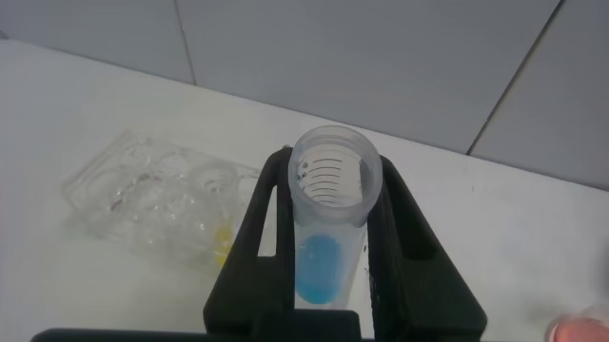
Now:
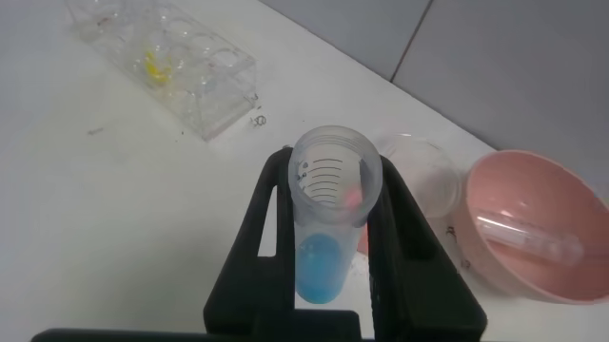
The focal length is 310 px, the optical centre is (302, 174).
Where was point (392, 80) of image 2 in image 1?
[469, 153]
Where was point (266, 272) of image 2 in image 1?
on the gripper
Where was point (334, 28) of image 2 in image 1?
[385, 115]
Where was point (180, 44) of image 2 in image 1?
hidden
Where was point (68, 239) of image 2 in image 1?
out of view
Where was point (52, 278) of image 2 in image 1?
out of view
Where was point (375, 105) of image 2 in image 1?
[475, 190]
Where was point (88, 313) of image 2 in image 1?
out of view
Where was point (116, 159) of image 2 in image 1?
out of view
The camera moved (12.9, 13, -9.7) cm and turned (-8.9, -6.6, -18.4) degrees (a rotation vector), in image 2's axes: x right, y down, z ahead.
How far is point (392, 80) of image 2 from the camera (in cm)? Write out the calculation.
Same point in image 1: (469, 153)
Lens distortion: small
Corrected for the turn = (469, 153) rotated by (8.9, 6.6, 18.4) degrees = (526, 166)
Parallax in x = 526 - 392 = 134 px
Pixels from centre = 526 - 302 = 224 px
Depth = (focal length × move right - pixels from centre × move ahead) / parallax = (310 × 12.9 - 224 × (-9.7)) / 134 = (3999 - (-2172.8)) / 134 = 6171.8 / 134 = 46.1 cm
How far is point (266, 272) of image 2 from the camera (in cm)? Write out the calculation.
Same point in image 1: it moves with the camera, so can't triangulate
Estimated depth ≈ 7.7 cm
